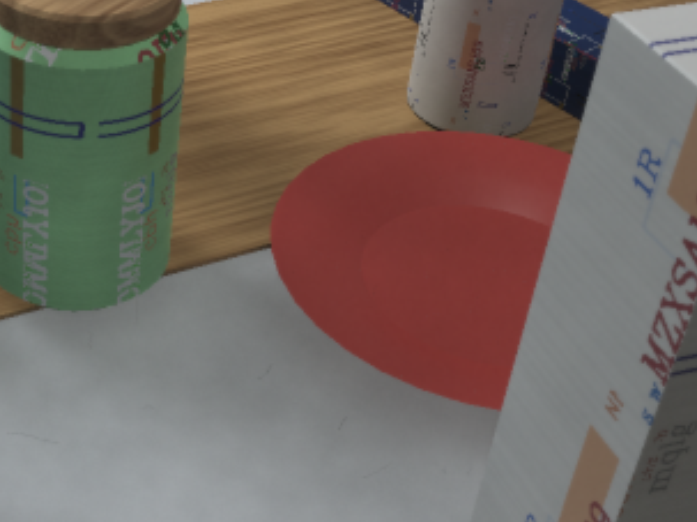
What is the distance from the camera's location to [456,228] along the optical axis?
68.0 centimetres

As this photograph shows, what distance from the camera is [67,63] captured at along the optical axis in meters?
0.520

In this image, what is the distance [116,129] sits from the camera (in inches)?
21.36

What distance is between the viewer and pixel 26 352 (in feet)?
1.907

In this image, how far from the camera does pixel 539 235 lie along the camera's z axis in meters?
0.685

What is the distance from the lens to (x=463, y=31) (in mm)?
709

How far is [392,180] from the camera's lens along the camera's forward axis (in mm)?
692

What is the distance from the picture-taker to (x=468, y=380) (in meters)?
0.587
